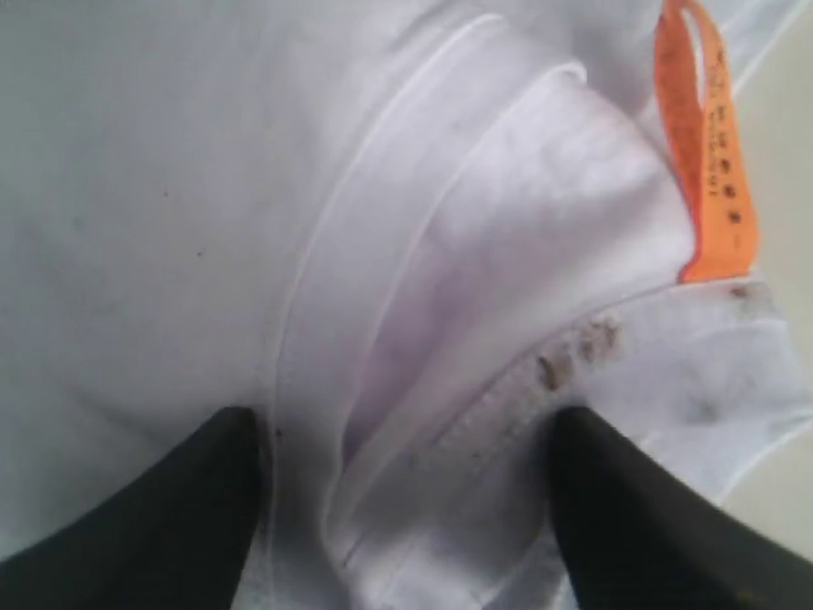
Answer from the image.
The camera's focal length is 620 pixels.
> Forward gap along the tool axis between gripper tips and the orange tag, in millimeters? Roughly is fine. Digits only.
12
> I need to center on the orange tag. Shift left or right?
right
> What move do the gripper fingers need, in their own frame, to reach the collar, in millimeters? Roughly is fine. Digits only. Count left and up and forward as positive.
-8, 17, -5
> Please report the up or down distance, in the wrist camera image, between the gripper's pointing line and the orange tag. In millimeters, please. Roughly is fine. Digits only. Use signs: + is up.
54
